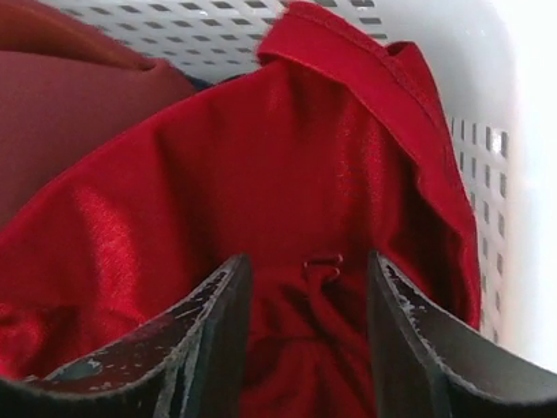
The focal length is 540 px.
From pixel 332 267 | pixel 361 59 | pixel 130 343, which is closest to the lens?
pixel 130 343

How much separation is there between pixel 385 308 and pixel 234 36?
10.6cm

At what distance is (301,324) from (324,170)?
0.160 ft

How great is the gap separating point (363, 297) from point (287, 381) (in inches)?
1.30

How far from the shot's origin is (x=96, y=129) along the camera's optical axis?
0.139 metres

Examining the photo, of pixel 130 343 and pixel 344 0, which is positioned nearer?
pixel 130 343

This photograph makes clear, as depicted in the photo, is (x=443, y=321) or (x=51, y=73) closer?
(x=443, y=321)

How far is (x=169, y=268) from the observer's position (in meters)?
0.137

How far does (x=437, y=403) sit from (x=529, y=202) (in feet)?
0.230

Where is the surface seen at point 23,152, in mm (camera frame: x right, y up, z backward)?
(-61, 14, -133)

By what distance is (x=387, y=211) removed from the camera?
0.142 m

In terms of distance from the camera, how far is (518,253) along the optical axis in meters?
0.123

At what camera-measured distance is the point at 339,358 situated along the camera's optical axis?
0.159 metres

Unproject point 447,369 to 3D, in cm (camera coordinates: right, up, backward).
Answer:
(2.3, -2.2, -7.2)

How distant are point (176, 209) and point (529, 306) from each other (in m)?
0.089

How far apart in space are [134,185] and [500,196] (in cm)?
9.1

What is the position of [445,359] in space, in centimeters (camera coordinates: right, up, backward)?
(2.5, -2.2, -7.7)

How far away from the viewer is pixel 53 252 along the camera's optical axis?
129 mm

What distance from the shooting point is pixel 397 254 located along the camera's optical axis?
5.72 inches

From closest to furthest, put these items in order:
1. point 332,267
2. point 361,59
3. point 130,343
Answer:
point 130,343, point 361,59, point 332,267

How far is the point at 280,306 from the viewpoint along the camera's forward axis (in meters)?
0.161

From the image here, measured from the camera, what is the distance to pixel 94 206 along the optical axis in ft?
0.426
